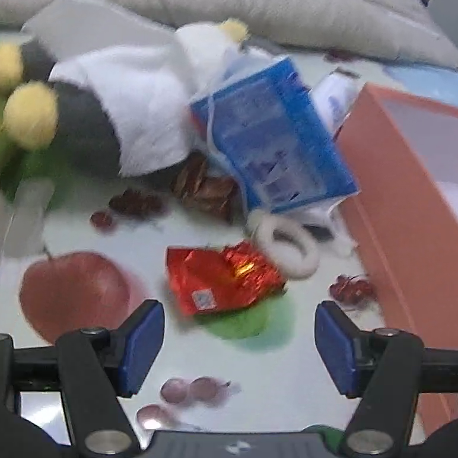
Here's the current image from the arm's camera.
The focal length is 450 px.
Q: If someone viewed this photo upside down, would the blue packet @ (266, 133) look lower than the crinkled red foil wrapper to them?
A: Yes
Q: If the photo is trimmed a little at a time from the top, which of the crinkled red foil wrapper or the blue packet @ (266, 133) gets cut off first?
A: The blue packet
